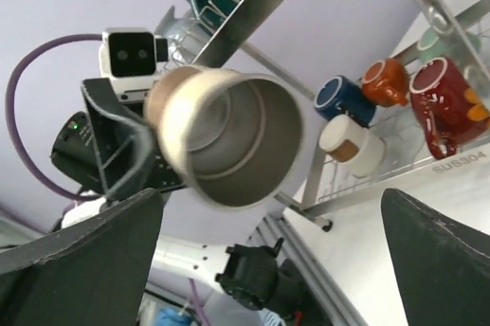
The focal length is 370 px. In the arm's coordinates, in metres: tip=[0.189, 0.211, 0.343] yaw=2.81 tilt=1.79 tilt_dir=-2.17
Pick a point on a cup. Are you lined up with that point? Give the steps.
Cup: pixel (452, 115)
Where the gripper would land if it went straight down: below the picture
Gap right in the picture ≈ 0.062 m
Gap up in the picture ≈ 0.284 m
Picture right, in the arm's axes = (cos(yaw), sin(yaw)) = (cos(2.81), sin(2.81)) = (-0.946, 0.326)
Picture up, in the arm's axes = (-sin(yaw), cos(yaw)) = (-0.326, -0.946)
Move = gap right × picture right + gap up × picture up = 0.062 × (-0.946, 0.326) + 0.284 × (-0.326, -0.946) = (-0.151, -0.248) m
Target = tip + move = (0.189, 0.211) + (-0.151, -0.248) = (0.038, -0.037) m
Distance to move = √((-0.151)² + (-0.248)²) = 0.290 m
Lined up (within 0.02 m)? 0.290 ≥ 0.02, so no
